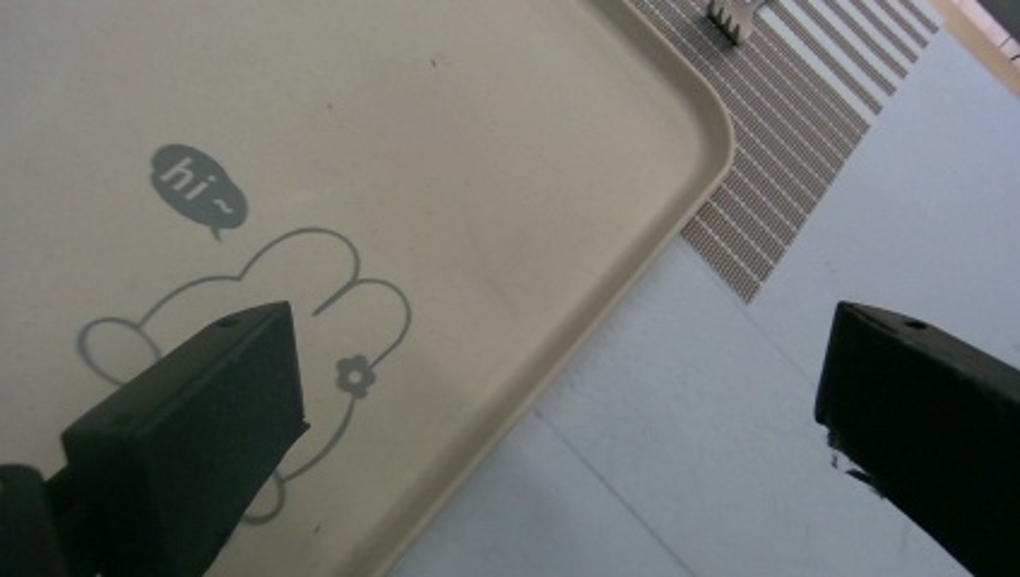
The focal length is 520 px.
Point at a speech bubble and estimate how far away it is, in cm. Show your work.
Location: (193, 183)
Opposite edges: (158, 149), (236, 227)
Size in pixels = sqrt((236 - 158)**2 + (227 - 149)**2) = 110 px
Physical size ~ 3.2 cm
Depth = focal length * physical size / size in pixels = 520 * 3.2 / 110 = 15.1 cm
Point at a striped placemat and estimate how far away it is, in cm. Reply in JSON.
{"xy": [804, 82], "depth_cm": 27.1}
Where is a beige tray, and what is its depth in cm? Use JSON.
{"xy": [463, 152], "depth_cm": 18.4}
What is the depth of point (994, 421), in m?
0.06
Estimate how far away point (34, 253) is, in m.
0.13
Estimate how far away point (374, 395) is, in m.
0.15
